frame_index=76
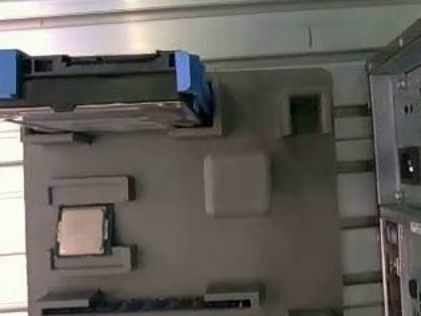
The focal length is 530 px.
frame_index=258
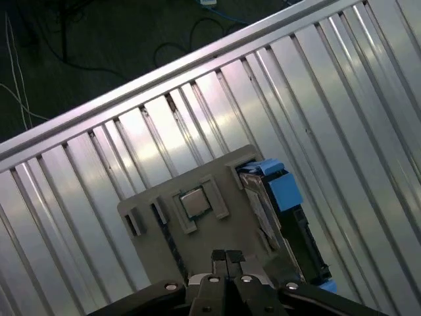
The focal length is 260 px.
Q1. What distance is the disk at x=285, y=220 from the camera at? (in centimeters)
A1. 21 cm

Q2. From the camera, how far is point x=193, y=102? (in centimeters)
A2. 37 cm

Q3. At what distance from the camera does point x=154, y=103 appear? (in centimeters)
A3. 37 cm

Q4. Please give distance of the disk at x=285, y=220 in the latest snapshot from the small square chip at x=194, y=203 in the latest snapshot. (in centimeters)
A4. 16 cm

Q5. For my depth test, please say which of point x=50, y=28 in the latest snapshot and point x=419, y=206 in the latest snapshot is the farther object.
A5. point x=50, y=28 in the latest snapshot

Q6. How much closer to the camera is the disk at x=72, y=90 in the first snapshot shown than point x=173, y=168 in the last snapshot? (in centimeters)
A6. 14 cm

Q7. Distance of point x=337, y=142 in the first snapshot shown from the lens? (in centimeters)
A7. 37 cm

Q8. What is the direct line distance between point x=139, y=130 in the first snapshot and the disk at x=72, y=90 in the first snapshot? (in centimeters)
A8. 15 cm

